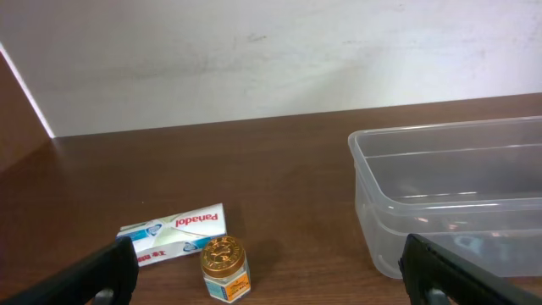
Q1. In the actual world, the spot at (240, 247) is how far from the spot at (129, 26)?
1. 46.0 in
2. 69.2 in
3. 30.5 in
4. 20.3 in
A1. 4

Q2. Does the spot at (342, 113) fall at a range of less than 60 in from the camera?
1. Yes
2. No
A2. 1

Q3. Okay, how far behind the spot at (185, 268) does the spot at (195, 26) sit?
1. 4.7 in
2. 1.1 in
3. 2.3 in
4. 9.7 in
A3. 4

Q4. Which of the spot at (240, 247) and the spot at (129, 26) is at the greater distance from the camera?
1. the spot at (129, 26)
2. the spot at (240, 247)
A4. 1

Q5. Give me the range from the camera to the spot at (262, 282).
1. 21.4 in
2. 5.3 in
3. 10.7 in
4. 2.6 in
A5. 3

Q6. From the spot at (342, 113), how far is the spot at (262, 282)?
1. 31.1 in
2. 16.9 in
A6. 2

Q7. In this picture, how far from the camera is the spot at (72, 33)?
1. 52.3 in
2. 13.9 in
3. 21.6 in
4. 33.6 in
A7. 3

